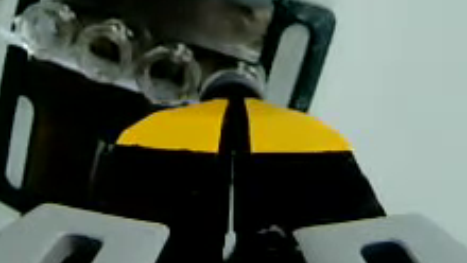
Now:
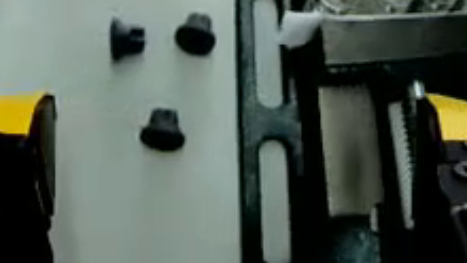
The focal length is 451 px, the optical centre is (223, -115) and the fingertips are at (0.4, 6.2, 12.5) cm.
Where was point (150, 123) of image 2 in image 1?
out of view
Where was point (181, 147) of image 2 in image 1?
out of view
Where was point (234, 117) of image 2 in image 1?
[3, 61]
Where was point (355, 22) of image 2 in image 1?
[54, 63]
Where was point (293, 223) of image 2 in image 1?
[28, 164]
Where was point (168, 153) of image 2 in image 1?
out of view
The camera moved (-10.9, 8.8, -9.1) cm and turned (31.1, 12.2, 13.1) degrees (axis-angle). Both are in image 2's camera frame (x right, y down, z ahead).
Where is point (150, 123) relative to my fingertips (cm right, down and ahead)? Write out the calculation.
Match in image 1: out of view, so can't triangulate
Depth ≈ 16.8 cm
Right of the camera ≈ -3.0 cm
Down from the camera ≈ 9.9 cm
From the fingertips = (right, down, depth) − fingertips = (-3.0, 9.9, 16.8) − (0.4, 6.2, 12.5) = (-3.4, 3.7, 4.3) cm
Between the fingers? no
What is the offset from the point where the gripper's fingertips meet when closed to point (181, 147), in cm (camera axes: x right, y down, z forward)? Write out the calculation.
Match in image 1: out of view, so can't triangulate
Depth ≈ 16.9 cm
Right of the camera ≈ -1.8 cm
Down from the camera ≈ 11.2 cm
From the fingertips = (right, down, depth) − fingertips = (-1.8, 11.2, 16.9) − (0.4, 6.2, 12.5) = (-2.2, 5.0, 4.4) cm
Between the fingers? no
